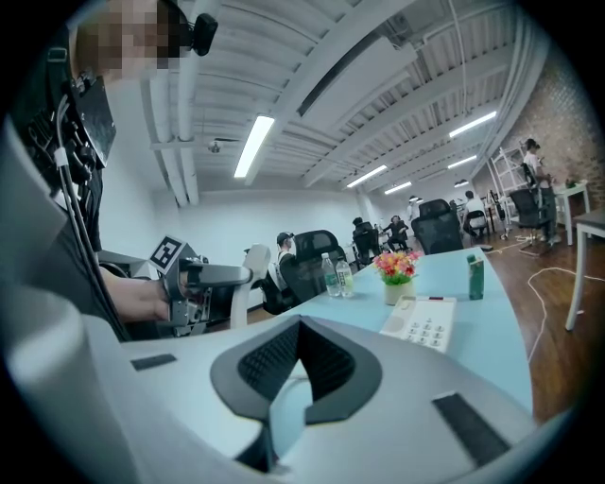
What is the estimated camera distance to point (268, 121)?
48.49 inches

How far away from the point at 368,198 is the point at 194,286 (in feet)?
18.04

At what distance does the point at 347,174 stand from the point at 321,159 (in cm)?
126.2

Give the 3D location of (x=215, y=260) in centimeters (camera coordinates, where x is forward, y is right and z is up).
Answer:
(243.7, -165.6, -36.1)

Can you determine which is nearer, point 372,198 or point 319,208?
point 319,208

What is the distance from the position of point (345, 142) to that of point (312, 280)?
10.007 feet

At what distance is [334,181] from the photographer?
4.32 metres

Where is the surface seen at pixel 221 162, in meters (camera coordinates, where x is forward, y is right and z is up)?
(2.289, -1.536, 1.497)

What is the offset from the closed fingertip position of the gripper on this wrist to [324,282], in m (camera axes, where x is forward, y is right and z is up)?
(0.734, 0.138, -0.195)

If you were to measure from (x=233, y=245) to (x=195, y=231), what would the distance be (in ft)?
2.57

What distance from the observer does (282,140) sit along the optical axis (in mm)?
2288

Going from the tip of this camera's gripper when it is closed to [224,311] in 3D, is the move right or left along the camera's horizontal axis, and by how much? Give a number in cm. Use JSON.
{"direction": "left", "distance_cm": 13.0}

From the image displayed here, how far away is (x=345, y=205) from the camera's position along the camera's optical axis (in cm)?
433.0

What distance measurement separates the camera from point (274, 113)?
1.52m

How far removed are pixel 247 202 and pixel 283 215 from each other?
0.85 metres

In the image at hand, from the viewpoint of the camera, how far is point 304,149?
2.72 m

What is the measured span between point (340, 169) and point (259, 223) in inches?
104.21

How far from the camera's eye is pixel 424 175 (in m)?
3.88

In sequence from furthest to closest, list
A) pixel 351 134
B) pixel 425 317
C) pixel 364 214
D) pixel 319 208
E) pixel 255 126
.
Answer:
1. pixel 364 214
2. pixel 319 208
3. pixel 351 134
4. pixel 255 126
5. pixel 425 317

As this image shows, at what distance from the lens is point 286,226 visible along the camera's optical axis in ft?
10.69

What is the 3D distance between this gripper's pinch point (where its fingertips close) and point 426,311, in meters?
0.36

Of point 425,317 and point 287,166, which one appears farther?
point 287,166

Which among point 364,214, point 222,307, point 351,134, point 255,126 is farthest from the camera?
point 364,214

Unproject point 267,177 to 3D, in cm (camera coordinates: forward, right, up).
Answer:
(324.1, -84.7, 155.1)

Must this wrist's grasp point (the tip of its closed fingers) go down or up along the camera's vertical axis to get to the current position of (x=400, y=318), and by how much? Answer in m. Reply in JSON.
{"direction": "down", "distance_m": 0.131}

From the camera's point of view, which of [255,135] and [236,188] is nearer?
[255,135]

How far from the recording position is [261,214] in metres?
3.02
